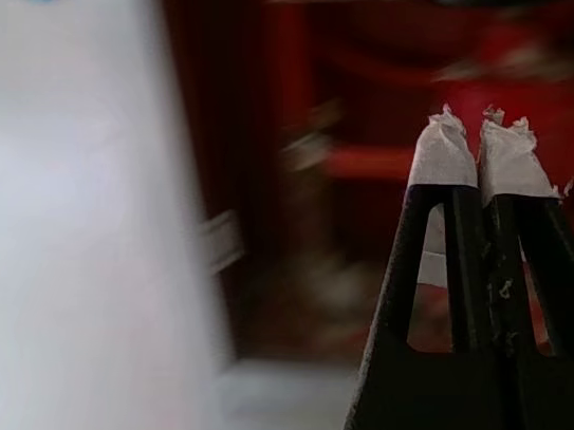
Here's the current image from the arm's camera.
point (156,44) distance from viewpoint = 0.402 meters
point (278,374) depth estimate = 0.500 meters
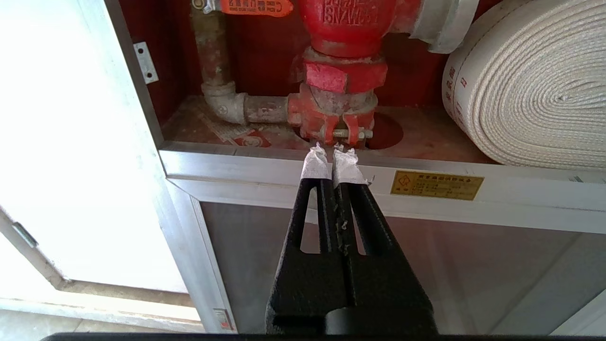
the fire hydrant cabinet at (264,163) distance from viewpoint = 0.340 meters
the red valve at (348,28) depth estimate = 0.281 meters
